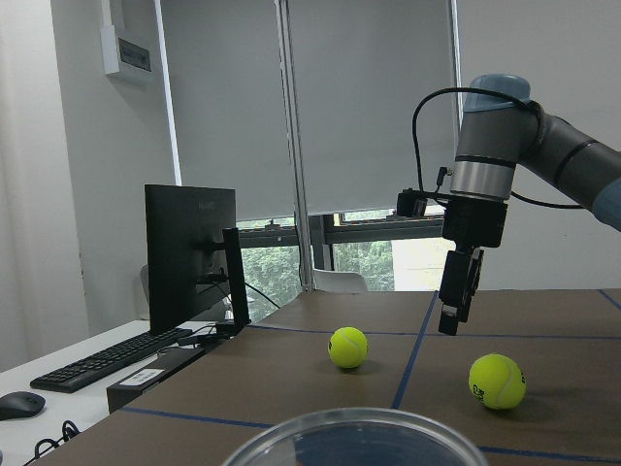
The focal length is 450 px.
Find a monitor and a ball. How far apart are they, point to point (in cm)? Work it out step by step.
Monitor: pixel (192, 237), depth ≈ 109.0 cm
Ball: pixel (497, 381), depth ≈ 55.8 cm
Offset in the image plane ≈ 54.6 cm
Depth offset = 109.0 − 55.8 = 53.2 cm
Straight-line distance = √(offset in the image plane² + depth offset²) = √(54.6² + 53.2²) = 76.2 cm
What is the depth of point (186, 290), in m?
1.05
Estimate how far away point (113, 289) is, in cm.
222.3
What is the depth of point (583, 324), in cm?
87.2
